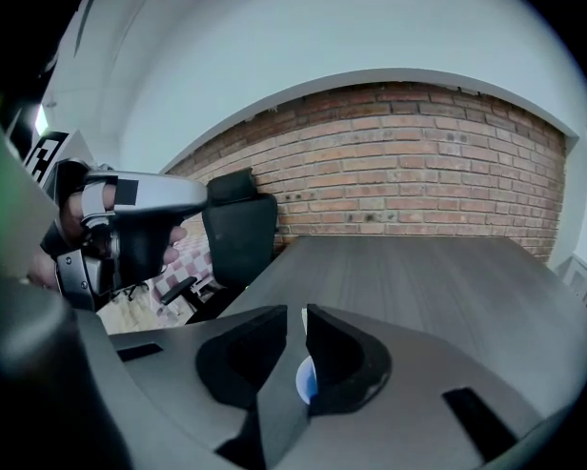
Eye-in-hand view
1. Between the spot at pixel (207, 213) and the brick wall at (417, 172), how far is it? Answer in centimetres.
108.0 cm
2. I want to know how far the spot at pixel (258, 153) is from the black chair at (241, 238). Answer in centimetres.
46.2 cm
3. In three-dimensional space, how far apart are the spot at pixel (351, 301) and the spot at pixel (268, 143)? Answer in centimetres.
74.7 cm
